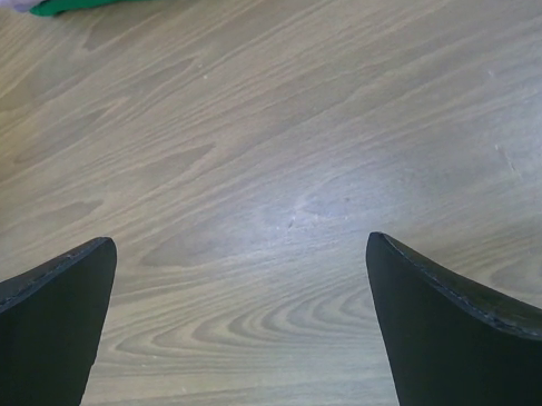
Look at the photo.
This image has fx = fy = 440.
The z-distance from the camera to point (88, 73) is 40 cm.
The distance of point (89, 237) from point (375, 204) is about 27 cm.
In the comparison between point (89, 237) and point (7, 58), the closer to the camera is point (89, 237).
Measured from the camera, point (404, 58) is 26 cm away.
